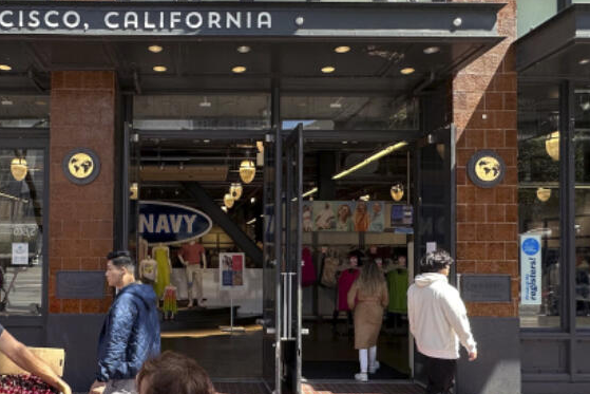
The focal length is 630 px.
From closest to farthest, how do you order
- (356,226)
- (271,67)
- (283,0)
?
(283,0), (271,67), (356,226)

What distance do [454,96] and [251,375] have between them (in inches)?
185

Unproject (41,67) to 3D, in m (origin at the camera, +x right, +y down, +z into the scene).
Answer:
(-3.28, -1.69, 7.89)

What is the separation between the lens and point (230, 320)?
49.9ft

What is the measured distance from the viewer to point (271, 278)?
8192mm

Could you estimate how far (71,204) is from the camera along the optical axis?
7.98 m

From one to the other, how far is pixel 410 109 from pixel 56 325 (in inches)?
230

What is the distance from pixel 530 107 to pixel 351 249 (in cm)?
806

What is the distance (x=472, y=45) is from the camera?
7.51 metres

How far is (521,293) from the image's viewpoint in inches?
348

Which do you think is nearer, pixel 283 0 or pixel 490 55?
pixel 283 0

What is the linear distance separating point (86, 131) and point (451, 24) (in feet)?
14.9

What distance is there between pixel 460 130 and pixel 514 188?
1029mm

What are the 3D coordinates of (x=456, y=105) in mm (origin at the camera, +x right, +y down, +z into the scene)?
(2033, -1171, 8791)

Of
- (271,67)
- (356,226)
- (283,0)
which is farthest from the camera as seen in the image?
(356,226)

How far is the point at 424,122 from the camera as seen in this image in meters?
9.54

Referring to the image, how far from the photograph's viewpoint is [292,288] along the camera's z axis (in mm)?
8020

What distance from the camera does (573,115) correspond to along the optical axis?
932 cm

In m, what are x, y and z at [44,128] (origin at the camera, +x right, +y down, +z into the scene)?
(-3.49, -0.96, 8.44)

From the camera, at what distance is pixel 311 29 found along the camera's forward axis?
6906 millimetres

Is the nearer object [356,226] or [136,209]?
[136,209]

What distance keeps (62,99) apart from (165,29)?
7.47 ft
